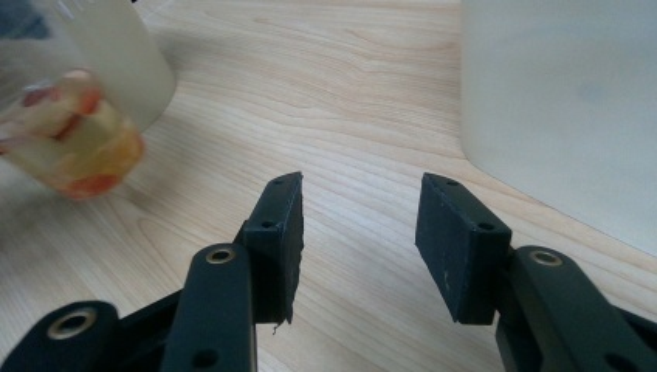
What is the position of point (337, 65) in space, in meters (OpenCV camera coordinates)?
(0.007, -0.096, 0.269)

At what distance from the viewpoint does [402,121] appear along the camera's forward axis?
8.45 inches

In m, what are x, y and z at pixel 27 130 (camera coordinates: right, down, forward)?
(-0.134, -0.024, 0.149)

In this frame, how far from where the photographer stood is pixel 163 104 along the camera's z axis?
29.5 cm

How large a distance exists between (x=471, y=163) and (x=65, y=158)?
20.4 cm

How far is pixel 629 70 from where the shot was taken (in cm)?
9.6

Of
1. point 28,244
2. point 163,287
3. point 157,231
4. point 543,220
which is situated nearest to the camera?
point 543,220

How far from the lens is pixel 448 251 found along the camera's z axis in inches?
3.10

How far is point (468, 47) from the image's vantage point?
0.134m

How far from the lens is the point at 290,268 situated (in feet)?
0.261

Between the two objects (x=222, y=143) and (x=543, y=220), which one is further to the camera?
(x=222, y=143)

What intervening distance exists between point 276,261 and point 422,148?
147 mm

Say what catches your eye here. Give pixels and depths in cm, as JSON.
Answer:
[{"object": "cup", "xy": [67, 148], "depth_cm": 15.7}, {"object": "cream plastic tub", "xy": [566, 101], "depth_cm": 11.6}]

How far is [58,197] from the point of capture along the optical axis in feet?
0.852

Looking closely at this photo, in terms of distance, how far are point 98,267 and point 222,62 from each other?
0.679 feet

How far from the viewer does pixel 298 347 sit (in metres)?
0.149

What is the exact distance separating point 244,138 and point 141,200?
82 millimetres

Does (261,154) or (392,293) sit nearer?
(392,293)
